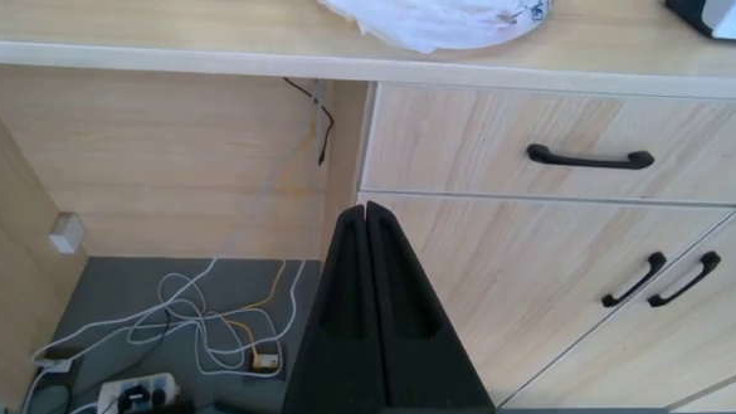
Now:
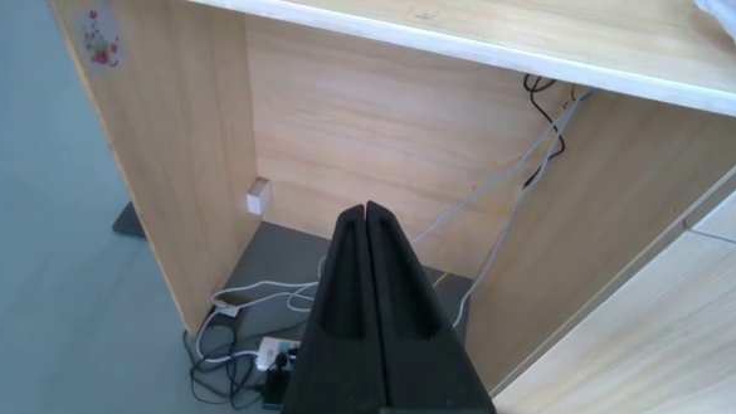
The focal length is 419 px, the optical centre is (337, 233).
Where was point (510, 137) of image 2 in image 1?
[291, 118]
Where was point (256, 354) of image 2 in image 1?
[95, 405]
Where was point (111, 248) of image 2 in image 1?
out of view
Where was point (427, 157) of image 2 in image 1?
[222, 155]
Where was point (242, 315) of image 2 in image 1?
[76, 367]
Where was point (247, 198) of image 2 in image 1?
[50, 239]
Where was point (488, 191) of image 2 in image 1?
[296, 175]
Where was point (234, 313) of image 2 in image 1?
[67, 368]
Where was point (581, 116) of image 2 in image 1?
[333, 86]
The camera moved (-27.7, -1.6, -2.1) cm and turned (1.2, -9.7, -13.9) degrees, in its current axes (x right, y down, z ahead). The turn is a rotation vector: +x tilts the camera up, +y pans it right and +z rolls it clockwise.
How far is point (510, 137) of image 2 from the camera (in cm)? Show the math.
Match in image 1: (291, 118)
Lens distortion: small
With the camera's turn undone = (291, 118) rotated by (-1.2, 9.7, 13.9) degrees = (389, 128)
Shift in x = 389 − 510 = -121 px
Pixels from centre = 389 − 337 = 52 px
Depth = (focal length × move right − pixels from centre × move ahead) / shift = (419 × (-27.7) − 52 × (-2.1)) / (-121) = (-11606.3 − (-109.2)) / (-121) = -11497.1 / (-121) = 95.0 cm
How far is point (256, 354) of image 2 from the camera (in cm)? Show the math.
Match in image 1: (95, 405)
Lens distortion: small
With the camera's turn undone = (95, 405) rotated by (-1.2, 9.7, 13.9) degrees = (149, 350)
Shift in x = 149 − 256 = -107 px
Pixels from centre = 149 − 337 = -188 px
Depth = (focal length × move right − pixels from centre × move ahead) / shift = (419 × (-27.7) − (-188) × (-2.1)) / (-107) = (-11606.3 − 394.8) / (-107) = -12001.1 / (-107) = 112.2 cm
